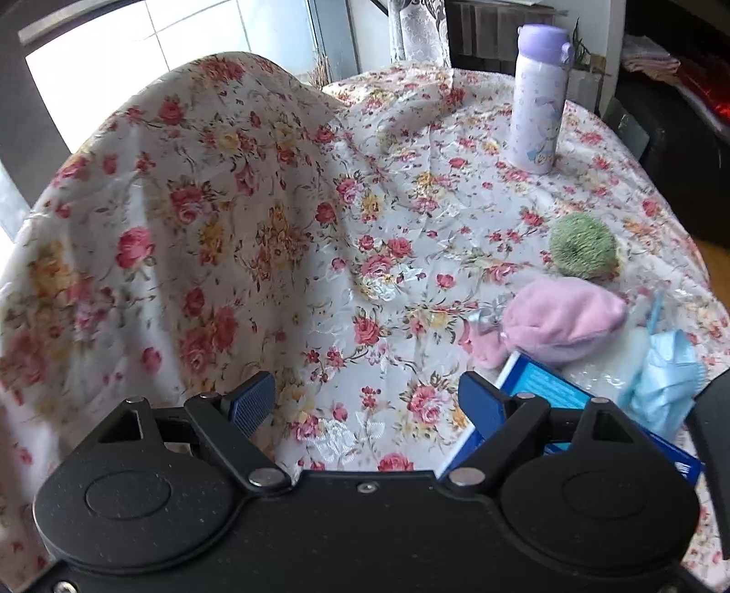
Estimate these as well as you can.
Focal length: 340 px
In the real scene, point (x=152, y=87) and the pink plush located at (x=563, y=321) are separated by 325mm, point to point.
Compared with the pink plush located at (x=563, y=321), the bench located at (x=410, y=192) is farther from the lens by 183mm.
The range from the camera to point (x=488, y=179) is 359mm.
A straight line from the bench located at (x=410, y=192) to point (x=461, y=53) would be 546mm long.
